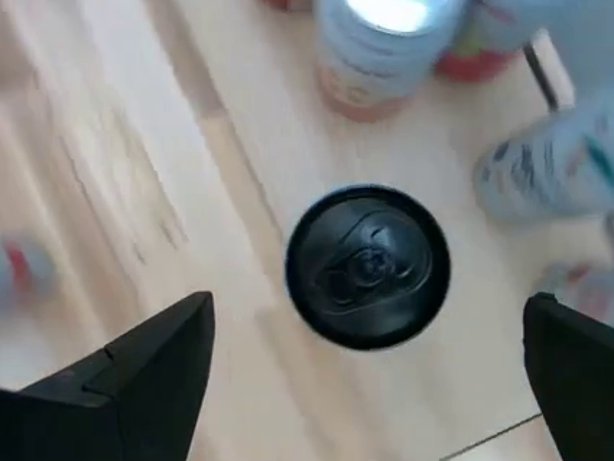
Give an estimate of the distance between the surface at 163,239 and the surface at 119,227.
around 0.035 meters
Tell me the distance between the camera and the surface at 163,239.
around 0.353 meters
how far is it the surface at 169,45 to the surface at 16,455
around 0.361 meters
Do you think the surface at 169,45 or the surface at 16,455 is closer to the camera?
the surface at 16,455
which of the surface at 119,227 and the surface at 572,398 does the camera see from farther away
the surface at 119,227
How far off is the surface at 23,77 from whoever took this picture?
around 0.363 meters
